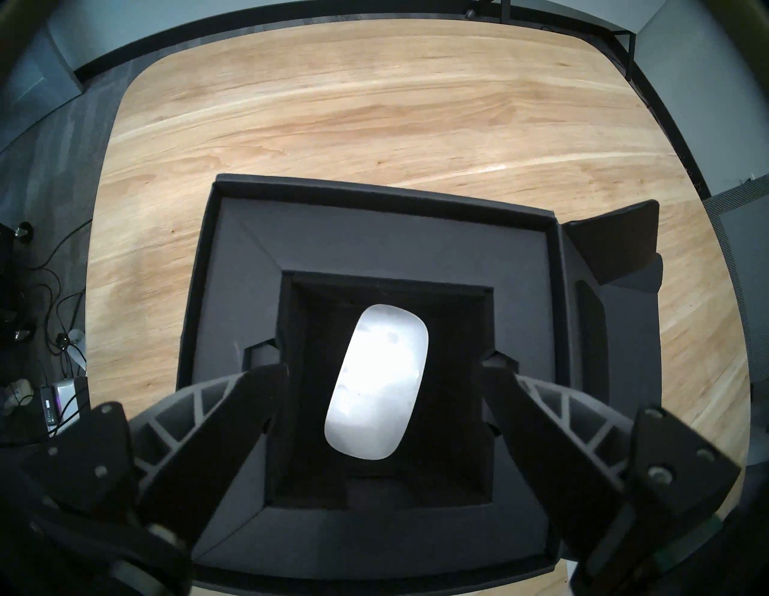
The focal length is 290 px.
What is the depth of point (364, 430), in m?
0.195
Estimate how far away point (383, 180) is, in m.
0.340
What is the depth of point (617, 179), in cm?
40.2
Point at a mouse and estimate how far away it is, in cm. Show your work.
Pixel: (376, 382)
Opposite edges: (340, 370), (417, 396)
Span in pixels = √((417 - 340)² + (396 - 370)²) = 81 px
Real span ≈ 5.7 cm
Depth = focal length × real span / span in pixels = 290 × 5.7 / 81 = 20.4 cm
